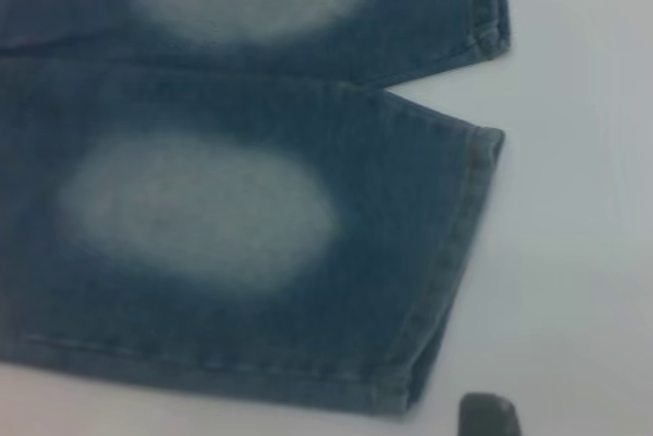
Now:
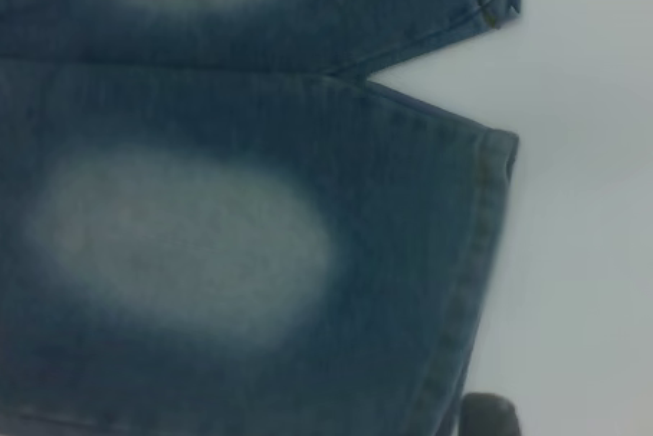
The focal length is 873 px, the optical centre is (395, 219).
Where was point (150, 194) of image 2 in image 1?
[177, 170]
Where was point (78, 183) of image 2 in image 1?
[114, 159]
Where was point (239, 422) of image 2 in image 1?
[235, 350]
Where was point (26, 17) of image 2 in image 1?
[89, 42]
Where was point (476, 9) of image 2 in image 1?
[473, 42]
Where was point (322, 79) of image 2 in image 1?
[339, 86]
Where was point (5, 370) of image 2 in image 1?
[20, 307]
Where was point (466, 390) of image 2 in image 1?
[449, 327]
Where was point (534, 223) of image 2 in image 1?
[516, 198]
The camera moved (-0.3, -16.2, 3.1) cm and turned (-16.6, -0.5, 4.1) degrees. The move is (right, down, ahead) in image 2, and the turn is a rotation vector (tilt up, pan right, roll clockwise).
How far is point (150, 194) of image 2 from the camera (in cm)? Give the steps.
Same point in image 1: (177, 170)
Lens distortion: small
With the camera's turn undone = (177, 170) rotated by (16.6, 0.5, -4.1) degrees = (160, -78)
Shift in y = -78 - 194 = -272 px
Pixels from centre = -78 - 219 = -297 px
Depth = (focal length · move down - pixels from centre · move ahead) / shift = (873 · (-16.2) - (-297) · 3.1) / (-272) = (-14142.6 - (-920.7)) / (-272) = -13221.9 / (-272) = 48.6 cm
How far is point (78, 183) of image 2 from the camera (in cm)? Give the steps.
Same point in image 1: (114, 159)
Lens distortion: small
With the camera's turn undone = (114, 159) rotated by (16.6, 0.5, -4.1) degrees = (92, -85)
Shift in y = -85 - 183 = -268 px
Pixels from centre = -85 - 219 = -304 px
Depth = (focal length · move down - pixels from centre · move ahead) / shift = (873 · (-16.2) - (-304) · 3.1) / (-268) = (-14142.6 - (-942.4)) / (-268) = -13200.2 / (-268) = 49.3 cm
